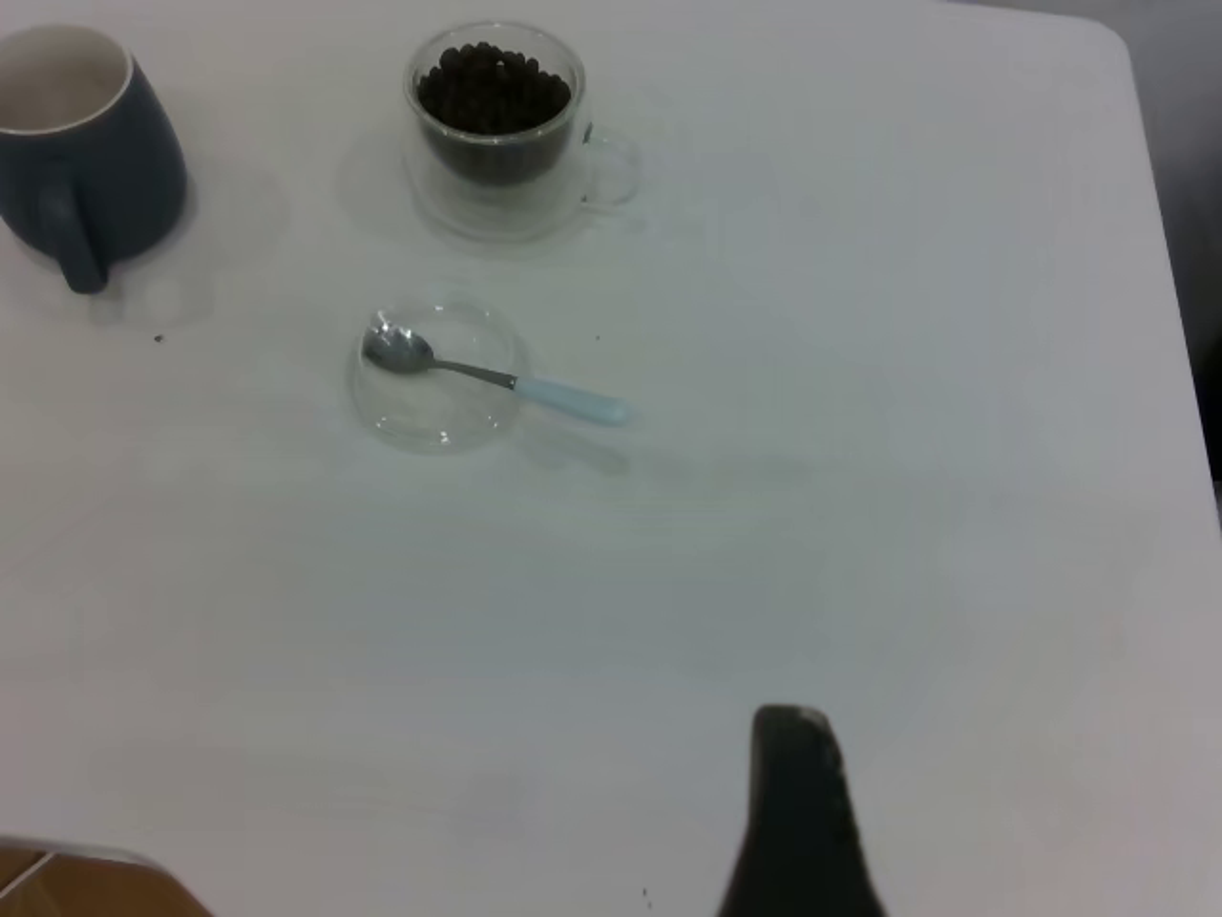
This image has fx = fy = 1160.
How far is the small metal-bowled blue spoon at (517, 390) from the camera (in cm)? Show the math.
True size ≈ 13.1 cm
Edge pixels: (364, 336), (616, 425)
Apparent size = sqrt((616 - 364)^2 + (425 - 336)^2) = 267 px
Distance from the camera = focal length * true size / apparent size = 1160 * 13.1 / 267 = 56.9 cm
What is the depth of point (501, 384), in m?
0.56
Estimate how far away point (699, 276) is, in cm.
60.5
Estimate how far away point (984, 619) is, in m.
0.51
